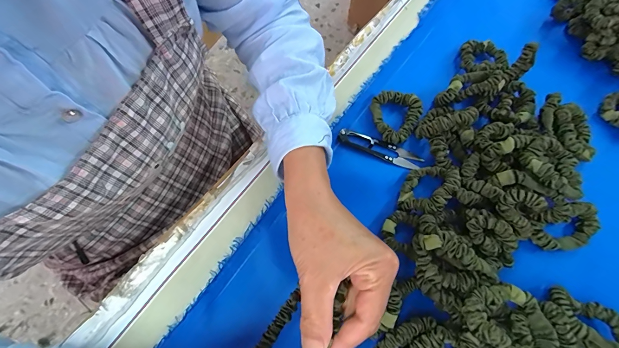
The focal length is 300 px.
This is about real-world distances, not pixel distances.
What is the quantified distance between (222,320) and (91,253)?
187 millimetres

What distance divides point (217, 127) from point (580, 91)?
0.482 metres

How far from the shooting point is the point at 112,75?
0.705 ft

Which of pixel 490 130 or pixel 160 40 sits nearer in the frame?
pixel 160 40

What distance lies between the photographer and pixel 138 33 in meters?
0.220

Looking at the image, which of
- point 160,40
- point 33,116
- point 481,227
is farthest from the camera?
point 481,227

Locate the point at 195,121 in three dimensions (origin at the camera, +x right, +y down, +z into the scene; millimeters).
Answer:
(-150, -70, 393)

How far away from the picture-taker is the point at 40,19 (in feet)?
0.559

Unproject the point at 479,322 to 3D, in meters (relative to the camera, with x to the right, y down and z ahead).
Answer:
(0.132, 0.116, 0.232)

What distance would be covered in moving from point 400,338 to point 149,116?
0.960ft

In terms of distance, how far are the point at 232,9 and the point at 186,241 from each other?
0.233 meters

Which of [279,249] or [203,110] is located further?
[203,110]

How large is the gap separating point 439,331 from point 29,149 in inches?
13.66

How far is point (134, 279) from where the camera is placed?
0.297 metres

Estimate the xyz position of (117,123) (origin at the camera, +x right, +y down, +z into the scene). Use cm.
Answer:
(-14.7, -3.9, 22.7)

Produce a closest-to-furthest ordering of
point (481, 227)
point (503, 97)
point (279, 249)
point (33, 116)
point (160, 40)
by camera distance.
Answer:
1. point (33, 116)
2. point (160, 40)
3. point (481, 227)
4. point (279, 249)
5. point (503, 97)

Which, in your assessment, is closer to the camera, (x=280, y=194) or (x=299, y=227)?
(x=299, y=227)

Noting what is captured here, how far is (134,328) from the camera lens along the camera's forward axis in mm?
277

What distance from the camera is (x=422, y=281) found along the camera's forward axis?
28.7cm

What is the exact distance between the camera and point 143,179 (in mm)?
275

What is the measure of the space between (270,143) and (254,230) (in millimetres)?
95

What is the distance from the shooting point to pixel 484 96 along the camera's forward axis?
353 mm

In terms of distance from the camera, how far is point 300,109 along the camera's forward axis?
0.266 metres
